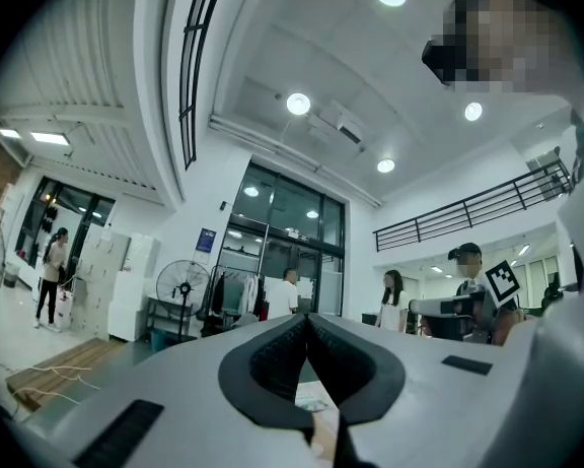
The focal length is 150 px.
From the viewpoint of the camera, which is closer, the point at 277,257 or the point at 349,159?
the point at 277,257

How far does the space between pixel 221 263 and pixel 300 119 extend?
15.142ft

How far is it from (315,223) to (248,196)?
228.3cm

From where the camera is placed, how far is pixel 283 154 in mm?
4293

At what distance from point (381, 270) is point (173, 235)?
21.719ft

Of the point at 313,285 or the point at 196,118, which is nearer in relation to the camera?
the point at 196,118

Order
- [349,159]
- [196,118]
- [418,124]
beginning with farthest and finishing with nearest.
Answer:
[349,159], [418,124], [196,118]

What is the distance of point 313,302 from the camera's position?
160.14 inches

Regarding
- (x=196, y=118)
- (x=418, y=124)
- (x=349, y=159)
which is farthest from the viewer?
(x=349, y=159)

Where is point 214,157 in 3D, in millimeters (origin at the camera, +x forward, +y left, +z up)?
(3523, 1998, 1949)

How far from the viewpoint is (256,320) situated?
8.331 feet

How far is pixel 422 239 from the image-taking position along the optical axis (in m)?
3.81

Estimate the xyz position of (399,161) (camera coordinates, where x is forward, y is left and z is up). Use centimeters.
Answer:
(468.0, -400.1, 276.4)

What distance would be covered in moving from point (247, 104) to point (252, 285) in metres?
5.07

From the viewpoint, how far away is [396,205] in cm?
518.0

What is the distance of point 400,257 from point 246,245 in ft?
15.46

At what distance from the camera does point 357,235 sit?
516.7 cm

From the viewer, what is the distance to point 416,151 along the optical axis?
4125 mm

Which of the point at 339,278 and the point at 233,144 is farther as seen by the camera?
the point at 339,278

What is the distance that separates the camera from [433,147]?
3721 mm

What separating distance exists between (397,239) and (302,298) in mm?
3826

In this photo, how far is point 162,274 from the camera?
188.2 cm

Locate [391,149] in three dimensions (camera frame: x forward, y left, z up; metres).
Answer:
(4.415, -3.479, 3.038)
